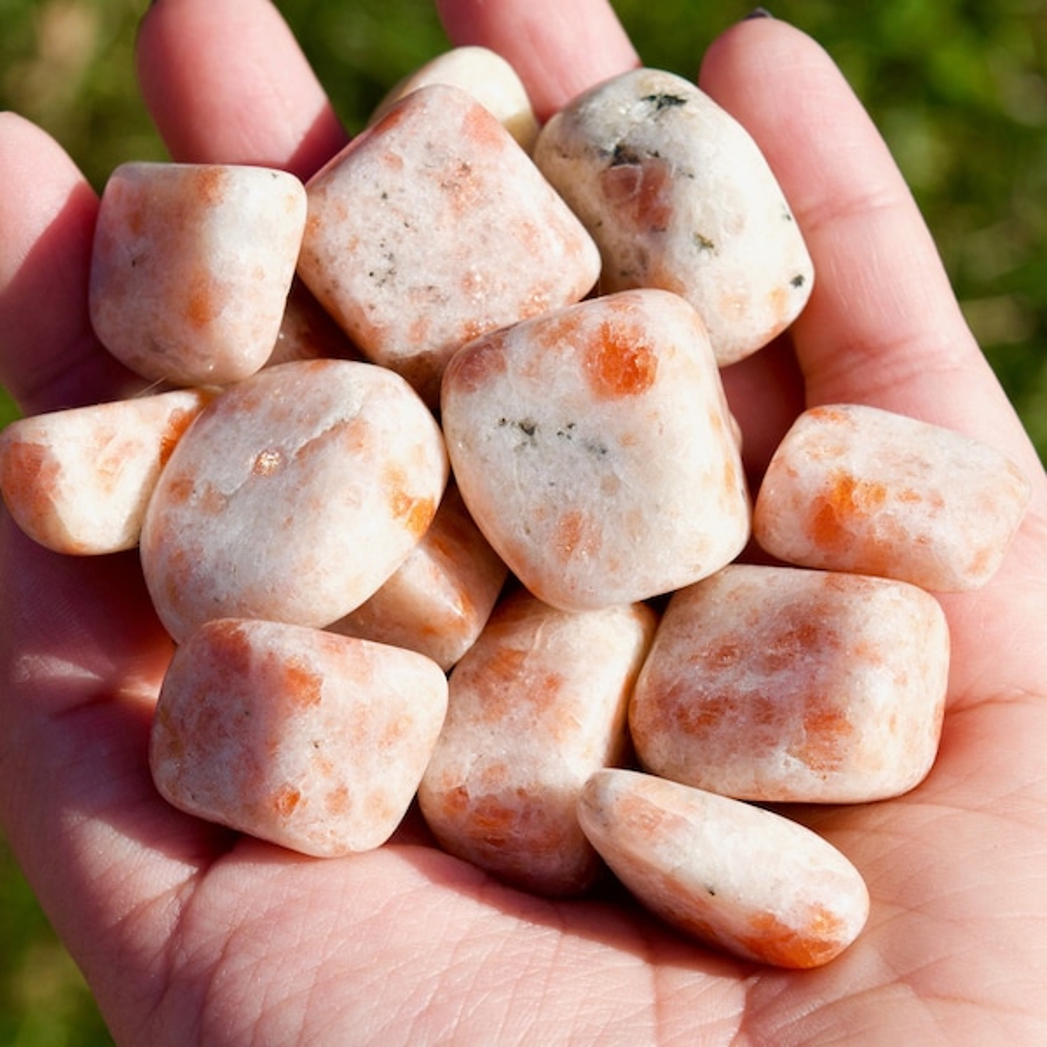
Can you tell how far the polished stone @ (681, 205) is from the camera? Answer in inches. 7.4 in
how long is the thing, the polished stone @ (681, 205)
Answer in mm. 28 mm
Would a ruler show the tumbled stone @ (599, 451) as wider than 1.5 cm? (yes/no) Yes
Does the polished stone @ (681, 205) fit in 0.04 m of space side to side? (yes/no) Yes
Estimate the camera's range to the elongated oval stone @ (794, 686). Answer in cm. 17.1 cm
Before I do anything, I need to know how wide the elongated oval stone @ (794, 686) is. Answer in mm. 26 mm
